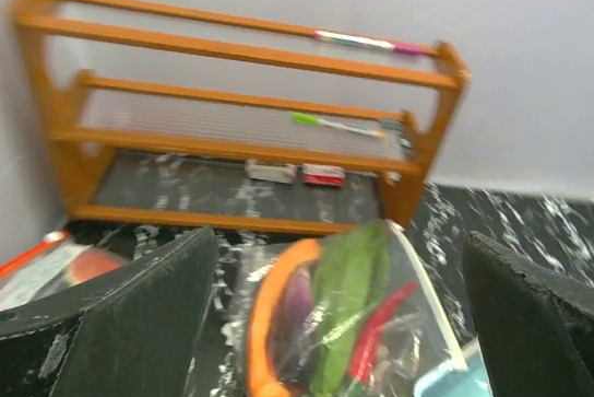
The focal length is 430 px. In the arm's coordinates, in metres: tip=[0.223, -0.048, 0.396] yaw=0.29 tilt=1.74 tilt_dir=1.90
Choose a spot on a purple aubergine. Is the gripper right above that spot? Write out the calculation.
Purple aubergine: pixel (292, 346)
Going straight down, the gripper lands: below the picture
Gap right in the picture ≈ 0.014 m
Gap up in the picture ≈ 0.144 m
Picture right, in the arm's axes = (cos(yaw), sin(yaw)) = (cos(0.29), sin(0.29)) = (0.958, 0.286)
Picture up, in the arm's axes = (-sin(yaw), cos(yaw)) = (-0.286, 0.958)
Move = gap right · picture right + gap up · picture up = 0.014 · (0.958, 0.286) + 0.144 · (-0.286, 0.958) = (-0.028, 0.142) m
New position = tip + move = (0.223, -0.048) + (-0.028, 0.142) = (0.195, 0.094) m
Distance to move = √((-0.028)² + 0.142²) = 0.145 m
Lined up (within 0.02 m)? 0.145 ≥ 0.02, so no
